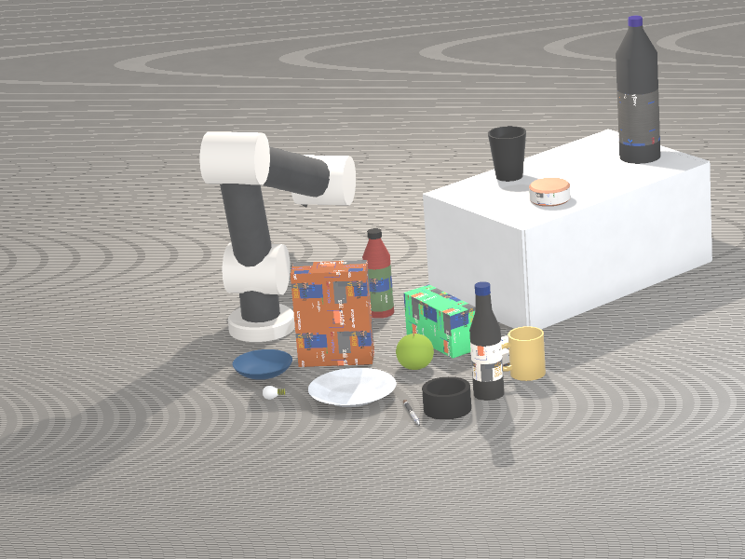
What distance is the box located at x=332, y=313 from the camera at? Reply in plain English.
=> In camera coordinates, the box located at x=332, y=313 has a depth of 528 centimeters.
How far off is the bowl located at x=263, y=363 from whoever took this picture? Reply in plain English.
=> The z-distance from the camera to the bowl located at x=263, y=363 is 535 centimeters.
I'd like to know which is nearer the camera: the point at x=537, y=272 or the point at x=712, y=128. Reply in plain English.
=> When the point at x=537, y=272 and the point at x=712, y=128 are compared by distance to the camera, the closer is the point at x=537, y=272.
